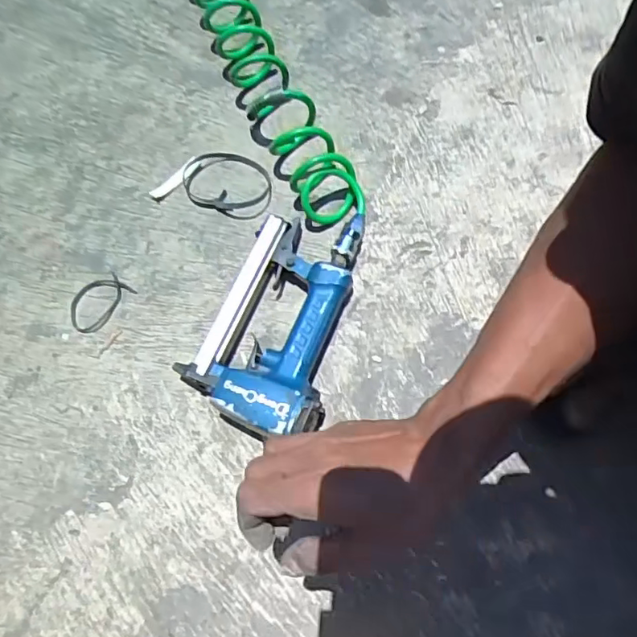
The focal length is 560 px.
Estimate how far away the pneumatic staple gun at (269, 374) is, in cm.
54.0
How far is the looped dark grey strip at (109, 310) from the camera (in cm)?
57.7
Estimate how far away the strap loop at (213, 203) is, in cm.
60.7
